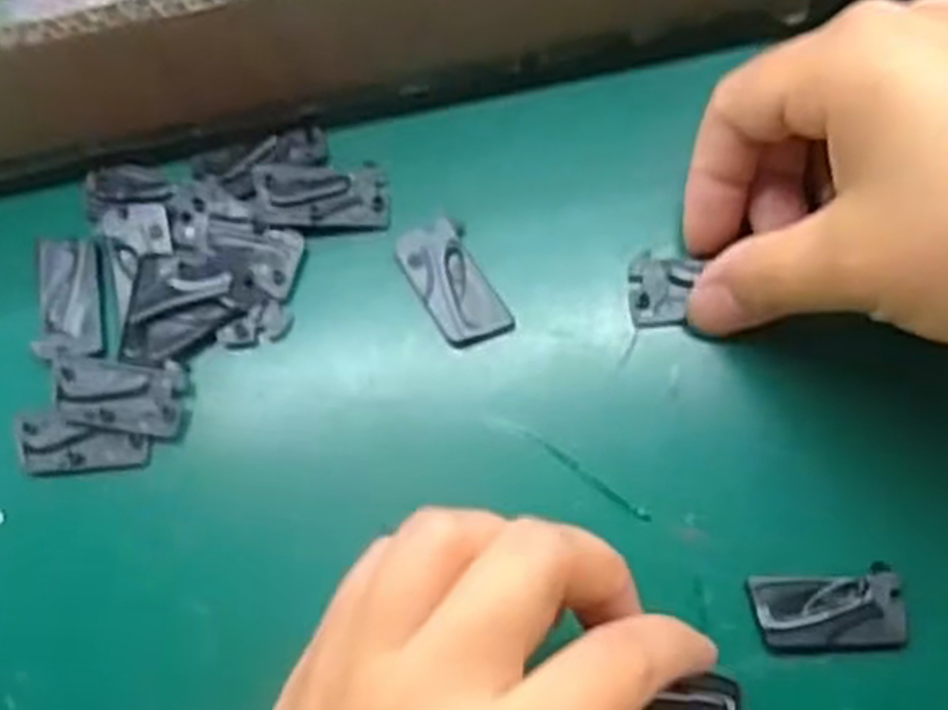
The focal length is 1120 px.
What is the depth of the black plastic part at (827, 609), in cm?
26.0
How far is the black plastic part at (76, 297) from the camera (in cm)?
29.0
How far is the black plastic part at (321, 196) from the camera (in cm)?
29.0
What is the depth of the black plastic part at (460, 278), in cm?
28.4
